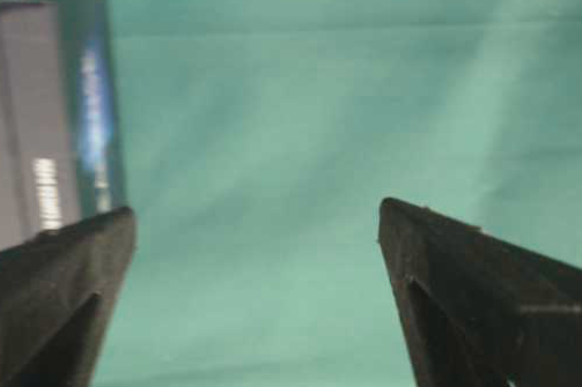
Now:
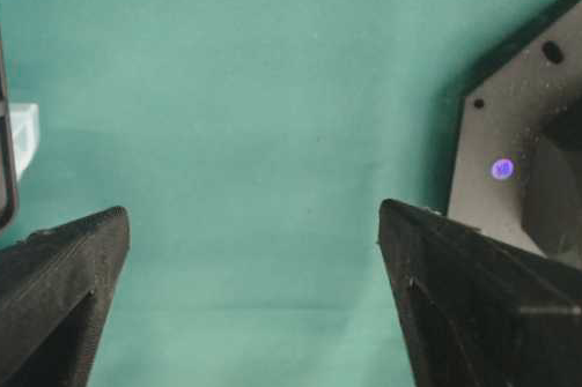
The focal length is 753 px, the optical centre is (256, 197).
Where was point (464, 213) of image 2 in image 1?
out of view
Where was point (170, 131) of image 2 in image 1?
out of view
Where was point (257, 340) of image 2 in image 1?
[366, 71]
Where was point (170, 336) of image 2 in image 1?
[264, 69]
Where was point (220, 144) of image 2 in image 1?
out of view
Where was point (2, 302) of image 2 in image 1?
on the gripper
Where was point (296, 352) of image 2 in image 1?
[413, 88]
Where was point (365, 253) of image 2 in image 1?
out of view
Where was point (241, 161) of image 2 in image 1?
out of view
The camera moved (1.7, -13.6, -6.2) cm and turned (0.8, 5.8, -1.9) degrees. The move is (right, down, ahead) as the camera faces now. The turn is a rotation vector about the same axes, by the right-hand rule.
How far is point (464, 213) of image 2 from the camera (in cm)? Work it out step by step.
Same point in image 1: out of view, so can't triangulate
Depth ≈ 38.1 cm
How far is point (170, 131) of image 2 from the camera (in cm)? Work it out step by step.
Same point in image 1: out of view, so can't triangulate
Depth ≈ 37.3 cm
